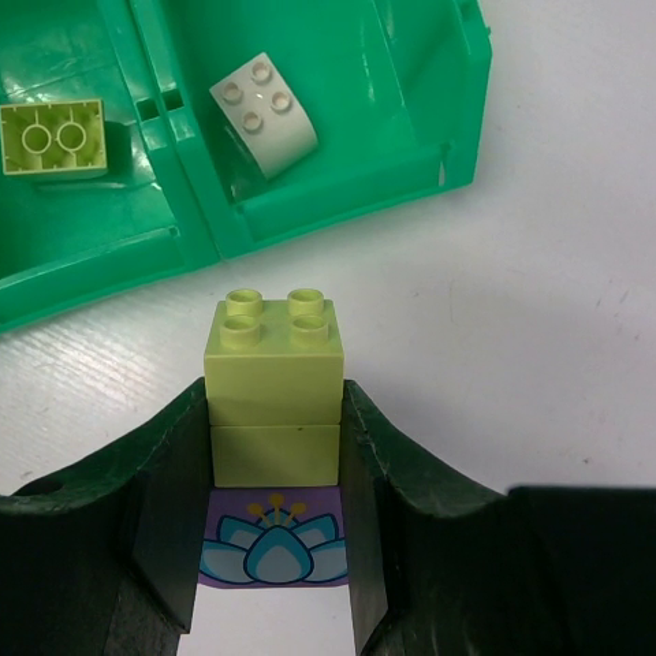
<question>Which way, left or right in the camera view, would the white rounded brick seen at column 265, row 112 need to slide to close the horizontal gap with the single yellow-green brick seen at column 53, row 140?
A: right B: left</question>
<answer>B</answer>
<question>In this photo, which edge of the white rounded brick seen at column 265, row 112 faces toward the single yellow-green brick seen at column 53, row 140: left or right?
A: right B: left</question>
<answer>B</answer>
